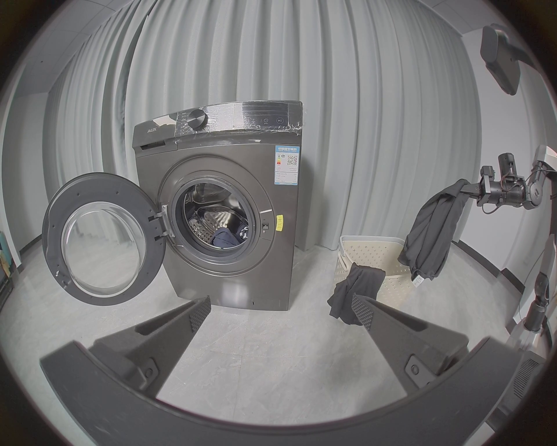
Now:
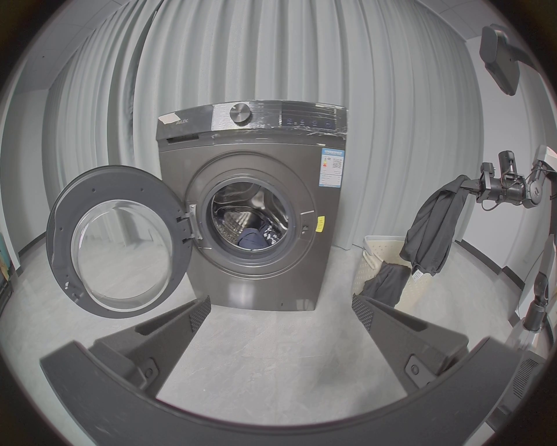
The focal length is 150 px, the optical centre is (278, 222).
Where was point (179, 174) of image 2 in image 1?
[152, 177]
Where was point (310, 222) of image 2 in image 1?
[269, 221]
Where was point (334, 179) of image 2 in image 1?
[290, 176]
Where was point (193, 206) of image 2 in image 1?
[165, 206]
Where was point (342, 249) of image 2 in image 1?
[328, 250]
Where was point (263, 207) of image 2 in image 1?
[239, 207]
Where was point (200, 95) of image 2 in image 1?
[185, 99]
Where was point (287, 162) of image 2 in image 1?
[241, 162]
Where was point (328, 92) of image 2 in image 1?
[309, 91]
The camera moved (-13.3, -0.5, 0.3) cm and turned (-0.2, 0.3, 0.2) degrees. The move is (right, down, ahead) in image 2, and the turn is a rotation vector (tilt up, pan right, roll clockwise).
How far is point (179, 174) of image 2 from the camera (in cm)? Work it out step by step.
Match in image 1: (152, 177)
Lens distortion: too large to triangulate
Depth by eye ~ 41.9 cm
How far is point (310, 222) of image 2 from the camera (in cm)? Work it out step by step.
Match in image 1: (269, 221)
Lens distortion: small
With the camera's turn undone = (269, 221) rotated by (0.2, -0.3, -0.2) degrees = (268, 221)
Parallax in x = 268 - 310 = -42 px
Pixels from centre = 268 - 278 = -10 px
Depth = (focal length * move right - pixels from centre * move ahead) / parallax = (150 * (-13.3) - (-10) * 0.3) / (-42) = (-1995 - (-3)) / (-42) = -1992 / (-42) = 47.4 cm
